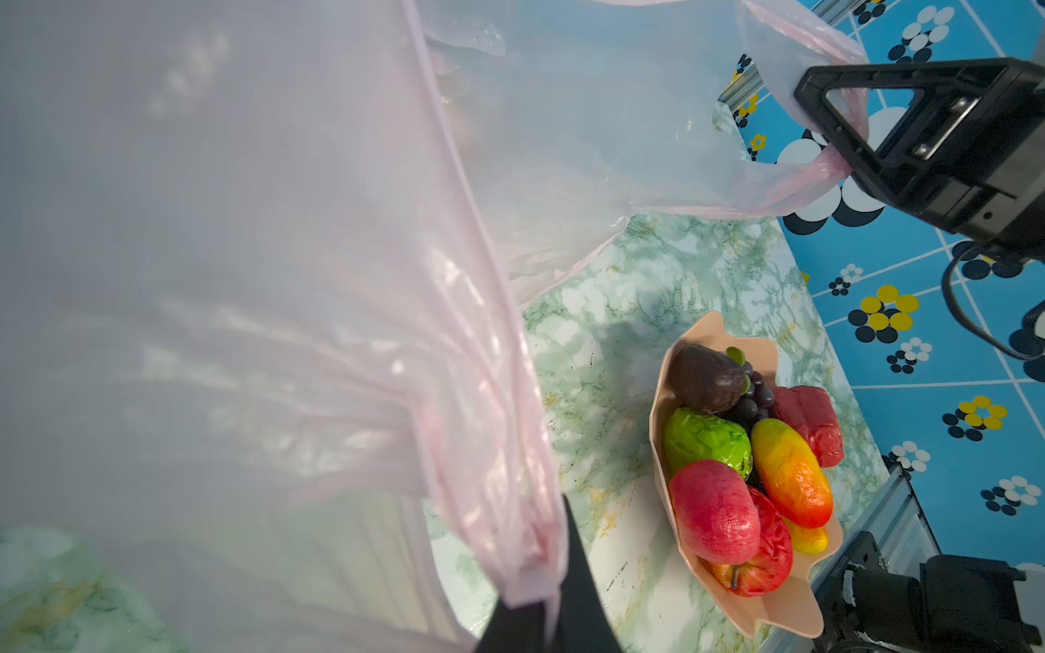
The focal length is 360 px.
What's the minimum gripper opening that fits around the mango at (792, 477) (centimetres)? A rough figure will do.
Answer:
4 centimeters
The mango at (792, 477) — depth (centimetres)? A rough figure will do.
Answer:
29 centimeters
